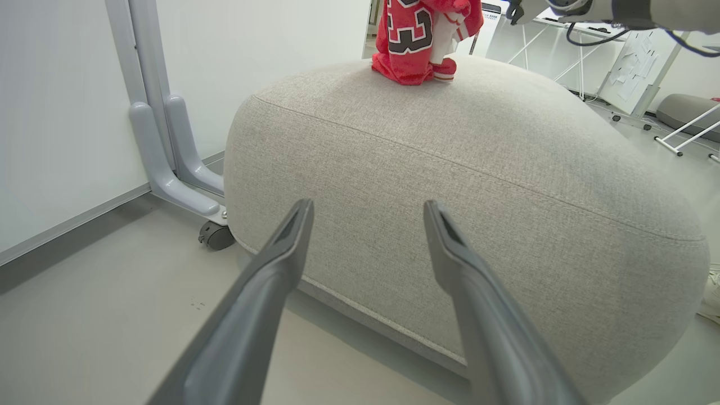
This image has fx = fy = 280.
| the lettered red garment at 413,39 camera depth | 30.3 centimeters. |
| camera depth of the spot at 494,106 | 32.7 centimeters. |
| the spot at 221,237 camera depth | 52.6 centimeters. |
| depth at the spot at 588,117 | 34.8 centimeters. |
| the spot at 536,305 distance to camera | 24.6 centimeters. |
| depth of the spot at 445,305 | 28.6 centimeters. |
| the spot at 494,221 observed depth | 24.2 centimeters. |
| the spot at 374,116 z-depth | 29.2 centimeters. |
